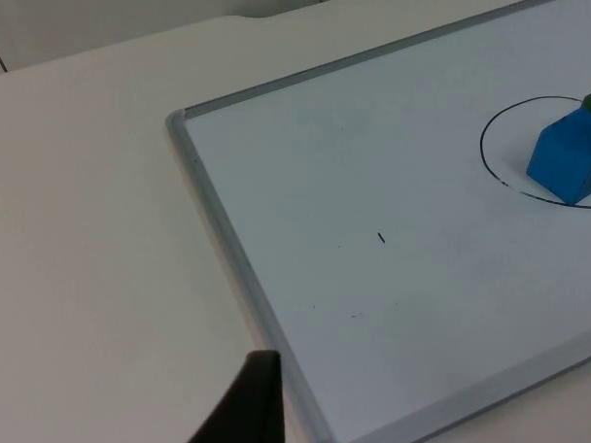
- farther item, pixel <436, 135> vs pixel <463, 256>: Pixel <436, 135>.
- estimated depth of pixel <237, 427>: 3.5 inches.
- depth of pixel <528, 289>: 17.5 inches.
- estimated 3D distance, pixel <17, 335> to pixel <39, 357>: 1.2 inches.
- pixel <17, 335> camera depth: 17.7 inches.
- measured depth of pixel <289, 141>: 22.6 inches.
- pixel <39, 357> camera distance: 17.2 inches.
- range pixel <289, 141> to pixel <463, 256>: 8.0 inches.
